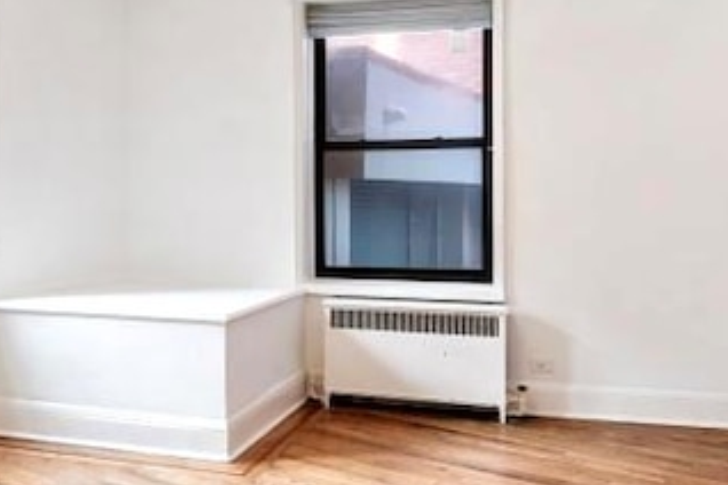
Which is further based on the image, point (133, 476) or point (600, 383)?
point (600, 383)

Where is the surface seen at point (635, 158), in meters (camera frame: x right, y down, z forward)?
(1.30, -0.41, 4.29)

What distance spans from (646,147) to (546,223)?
59 centimetres

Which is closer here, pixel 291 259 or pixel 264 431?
pixel 264 431

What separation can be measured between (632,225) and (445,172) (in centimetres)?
98

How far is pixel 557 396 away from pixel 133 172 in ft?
8.72

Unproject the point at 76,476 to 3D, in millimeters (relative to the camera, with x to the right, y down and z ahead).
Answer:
(-1147, 937, 3254)

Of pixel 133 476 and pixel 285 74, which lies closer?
pixel 133 476

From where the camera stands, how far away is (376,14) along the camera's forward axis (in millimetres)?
4537

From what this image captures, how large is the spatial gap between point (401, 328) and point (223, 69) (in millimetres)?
1769

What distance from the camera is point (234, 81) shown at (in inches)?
185

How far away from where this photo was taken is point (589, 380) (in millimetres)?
4367

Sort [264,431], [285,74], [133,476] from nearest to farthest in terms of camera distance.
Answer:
[133,476] → [264,431] → [285,74]

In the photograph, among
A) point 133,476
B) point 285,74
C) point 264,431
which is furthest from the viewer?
point 285,74

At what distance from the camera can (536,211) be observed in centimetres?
441

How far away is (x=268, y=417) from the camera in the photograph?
403 centimetres

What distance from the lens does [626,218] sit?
431 centimetres

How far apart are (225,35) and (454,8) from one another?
50.2 inches

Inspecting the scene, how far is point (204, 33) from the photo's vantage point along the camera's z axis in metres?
4.73

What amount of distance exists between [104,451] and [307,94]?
2.24 meters

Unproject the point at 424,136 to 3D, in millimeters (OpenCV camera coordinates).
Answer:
(319, -585, 4672)

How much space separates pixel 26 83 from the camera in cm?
407

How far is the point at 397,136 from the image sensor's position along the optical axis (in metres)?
4.70
